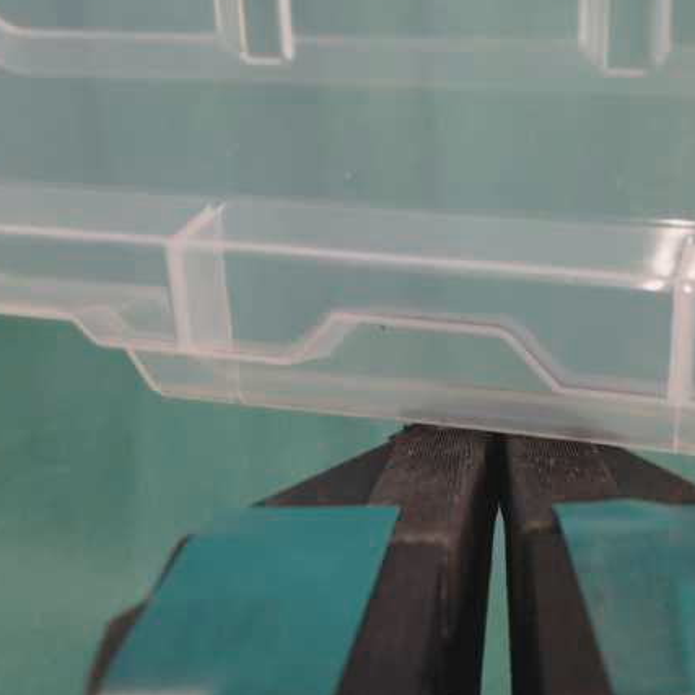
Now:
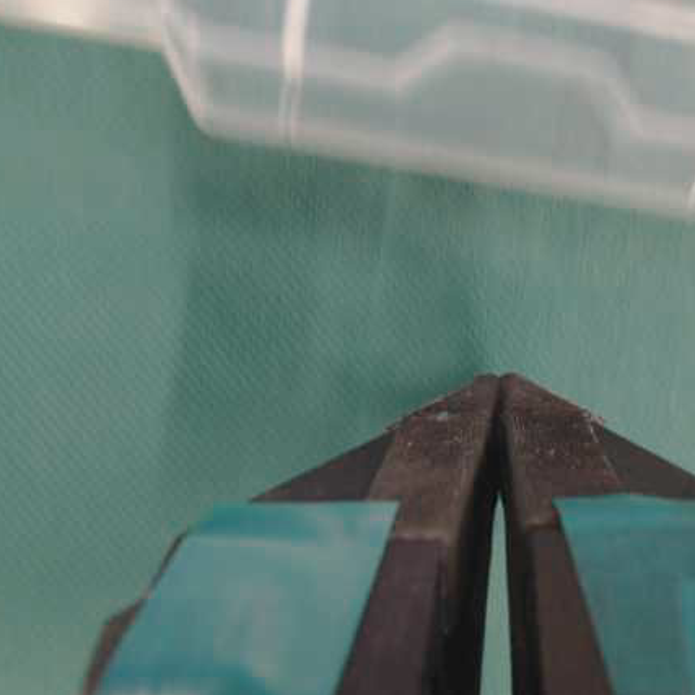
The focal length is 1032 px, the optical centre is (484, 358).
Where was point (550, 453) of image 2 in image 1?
on the gripper
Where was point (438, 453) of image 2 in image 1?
on the gripper
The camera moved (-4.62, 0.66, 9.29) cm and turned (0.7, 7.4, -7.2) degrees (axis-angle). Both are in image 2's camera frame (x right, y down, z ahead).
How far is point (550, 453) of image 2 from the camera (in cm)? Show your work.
In image 1: it moves with the camera, so can't triangulate
Depth: about 11.1 cm
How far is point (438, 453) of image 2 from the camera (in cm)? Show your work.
In image 1: it moves with the camera, so can't triangulate
Depth: about 11.1 cm
